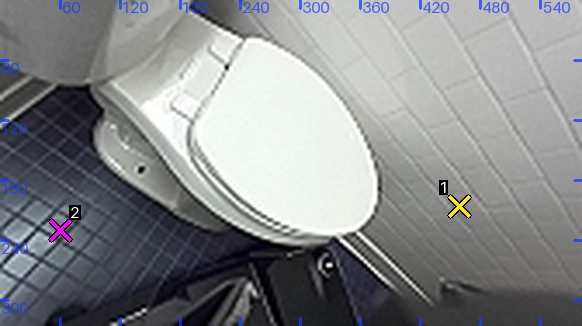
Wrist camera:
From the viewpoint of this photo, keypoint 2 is 73.5 centimeters away.
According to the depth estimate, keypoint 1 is 87.2 centimeters from the camera.
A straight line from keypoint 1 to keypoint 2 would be 103.1 centimeters long.
